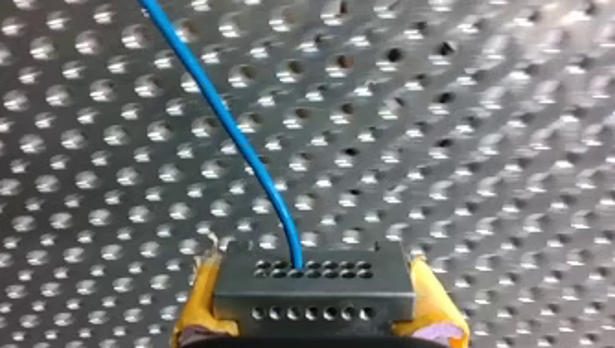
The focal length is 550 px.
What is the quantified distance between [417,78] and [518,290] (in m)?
0.12

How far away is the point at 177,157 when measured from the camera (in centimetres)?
24.8

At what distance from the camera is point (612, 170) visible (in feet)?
0.77

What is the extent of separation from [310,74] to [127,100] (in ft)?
0.26

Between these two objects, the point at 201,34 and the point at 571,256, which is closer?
the point at 201,34

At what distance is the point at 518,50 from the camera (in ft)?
0.71

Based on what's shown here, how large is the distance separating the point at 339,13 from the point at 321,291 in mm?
130

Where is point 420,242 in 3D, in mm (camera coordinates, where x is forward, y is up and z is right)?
(258, -32, 53)

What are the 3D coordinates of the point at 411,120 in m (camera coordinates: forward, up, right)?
(0.232, 0.022, 0.043)

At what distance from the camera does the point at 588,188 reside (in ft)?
0.79

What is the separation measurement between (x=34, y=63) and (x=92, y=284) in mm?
117

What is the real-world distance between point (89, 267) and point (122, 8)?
0.435 ft

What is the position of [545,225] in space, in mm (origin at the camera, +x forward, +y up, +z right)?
(249, -23, 107)

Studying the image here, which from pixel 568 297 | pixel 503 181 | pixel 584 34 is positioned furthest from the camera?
pixel 568 297

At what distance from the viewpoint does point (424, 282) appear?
0.437 ft

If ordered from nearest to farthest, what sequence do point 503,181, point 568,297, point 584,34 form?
point 584,34
point 503,181
point 568,297

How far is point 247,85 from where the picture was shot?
0.759 ft

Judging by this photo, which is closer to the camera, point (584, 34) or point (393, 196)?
point (584, 34)

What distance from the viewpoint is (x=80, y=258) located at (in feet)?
0.92

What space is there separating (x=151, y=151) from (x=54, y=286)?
4.04 inches

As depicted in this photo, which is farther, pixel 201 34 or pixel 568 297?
pixel 568 297

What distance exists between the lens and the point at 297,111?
236 mm

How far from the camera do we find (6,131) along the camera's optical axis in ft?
0.82
